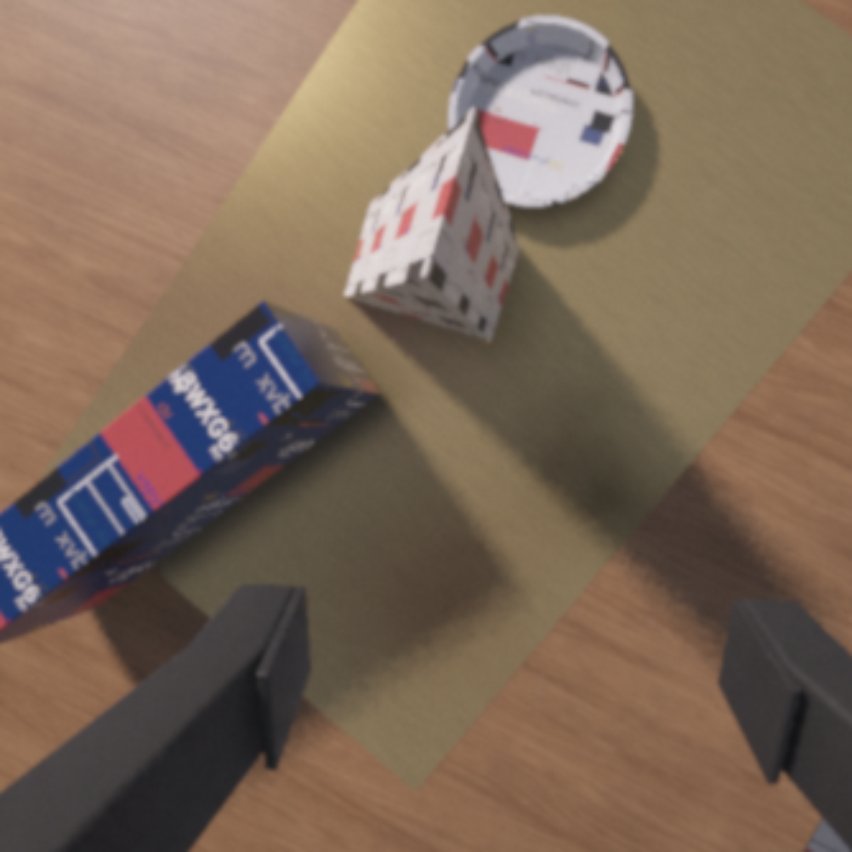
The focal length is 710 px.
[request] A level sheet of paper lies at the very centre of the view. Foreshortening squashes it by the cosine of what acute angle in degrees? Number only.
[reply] 12
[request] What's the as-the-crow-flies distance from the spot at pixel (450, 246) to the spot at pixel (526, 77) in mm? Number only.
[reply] 184
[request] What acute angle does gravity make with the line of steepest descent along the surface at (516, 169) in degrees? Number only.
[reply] 90
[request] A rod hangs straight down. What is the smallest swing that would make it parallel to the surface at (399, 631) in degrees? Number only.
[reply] 90
